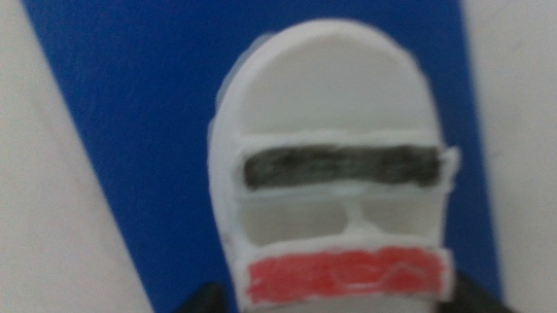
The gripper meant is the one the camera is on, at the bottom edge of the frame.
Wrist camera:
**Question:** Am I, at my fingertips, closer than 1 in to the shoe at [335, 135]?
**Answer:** no

